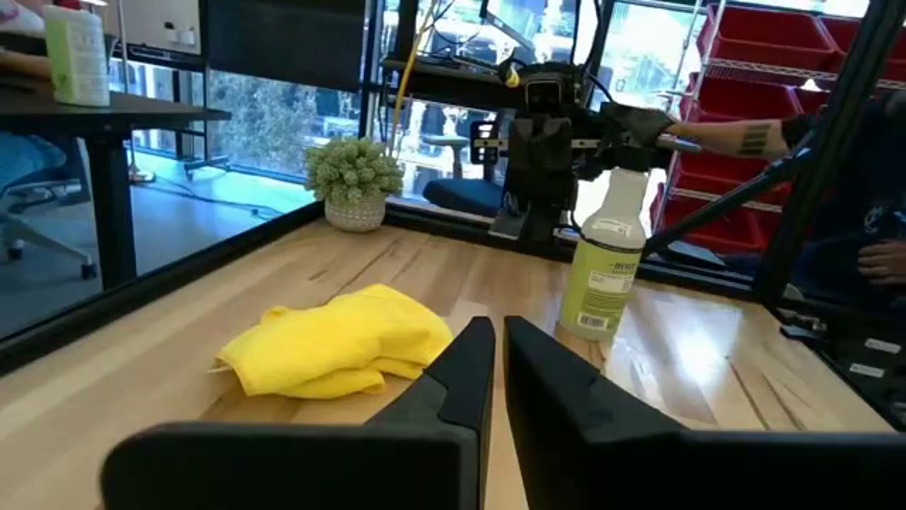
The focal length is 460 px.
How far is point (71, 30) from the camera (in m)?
1.06
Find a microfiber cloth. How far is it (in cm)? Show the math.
Pixel: (316, 353)
Opposite edges: (234, 370), (443, 323)
Size in pixels = sqrt((443 - 234)^2 + (370 - 323)^2) = 214 px
True size ≈ 16.9 cm
Depth = focal length * true size / size in pixels = 460 * 16.9 / 214 = 36.3 cm
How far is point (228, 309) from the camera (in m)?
0.46
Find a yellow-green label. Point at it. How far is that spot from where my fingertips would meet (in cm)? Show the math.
Where the fingertips would meet: at (499, 340), depth ≈ 11.0 cm
Yellow-green label: at (602, 274), depth ≈ 47.6 cm
Ahead = object depth - fingertip depth = 47.6 - 11.0 = 36.6 cm
Right of the fingertips ≈ 14.1 cm
Down from the fingertips ≈ -0.5 cm
Straight-line distance = sqrt(ahead^2 + right^2 + down^2) = sqrt(36.6^2 + 14.1^2 + (-0.5)^2) = 39.2 cm
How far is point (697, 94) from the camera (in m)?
2.56
